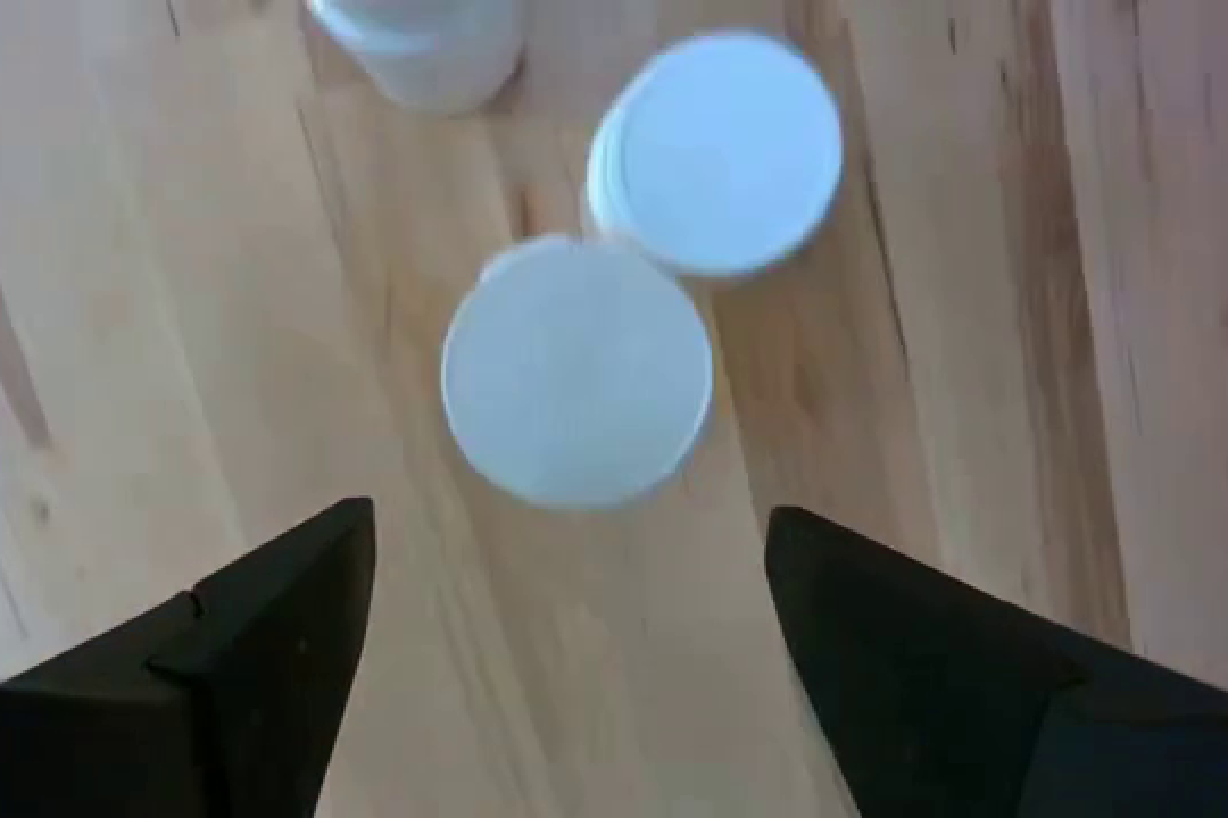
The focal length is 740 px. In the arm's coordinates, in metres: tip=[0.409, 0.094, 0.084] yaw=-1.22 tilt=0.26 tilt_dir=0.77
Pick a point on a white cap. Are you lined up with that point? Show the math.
White cap: pixel (576, 371)
Going straight down, the gripper lands at: (587, 519)
Error right in the image ≈ -0.002 m
Error up in the image ≈ 0.024 m
Image right, in the arm's axes = (cos(yaw), sin(yaw)) = (cos(-1.22), sin(-1.22)) = (0.344, -0.939)
Image up, in the arm's axes = (-sin(yaw), cos(yaw)) = (0.939, 0.344)
Move = error right × image right + error up × image up = -0.002 × (0.344, -0.939) + 0.024 × (0.939, 0.344) = (0.022, 0.010) m
New position = tip + move = (0.409, 0.094) + (0.022, 0.010) = (0.431, 0.104) m
Distance to move = √(0.022² + 0.010²) = 0.024 m
Lined up (within 0.02 m)? 0.024 ≥ 0.02, so no
